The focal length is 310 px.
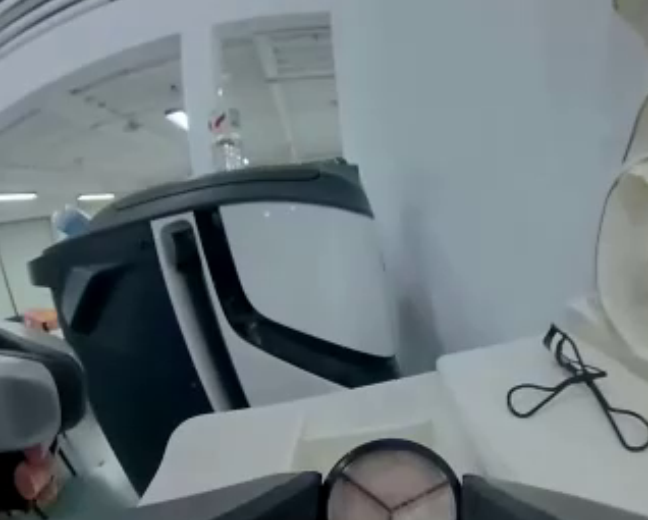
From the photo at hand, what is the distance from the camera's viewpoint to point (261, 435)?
0.974 ft

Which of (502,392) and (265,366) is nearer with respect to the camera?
(502,392)

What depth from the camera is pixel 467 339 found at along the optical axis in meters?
0.496

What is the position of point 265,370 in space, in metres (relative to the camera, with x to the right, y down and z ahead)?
(-0.104, 0.185, 0.512)

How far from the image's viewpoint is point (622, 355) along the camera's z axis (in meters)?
0.145

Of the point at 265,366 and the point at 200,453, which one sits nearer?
the point at 200,453

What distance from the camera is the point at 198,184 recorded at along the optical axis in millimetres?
512

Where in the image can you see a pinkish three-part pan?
[390,514]

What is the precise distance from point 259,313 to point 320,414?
0.229 metres

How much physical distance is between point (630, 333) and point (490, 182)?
0.266 metres

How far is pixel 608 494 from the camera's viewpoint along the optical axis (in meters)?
0.072

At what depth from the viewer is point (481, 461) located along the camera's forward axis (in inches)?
4.89

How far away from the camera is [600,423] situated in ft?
0.357

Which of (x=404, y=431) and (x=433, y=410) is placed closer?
(x=404, y=431)

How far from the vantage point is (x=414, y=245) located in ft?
2.422

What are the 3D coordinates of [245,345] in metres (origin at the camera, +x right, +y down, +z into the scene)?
(-0.134, 0.139, 0.507)

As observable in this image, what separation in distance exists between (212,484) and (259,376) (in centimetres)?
27.8

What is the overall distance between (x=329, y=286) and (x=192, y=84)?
207.3cm
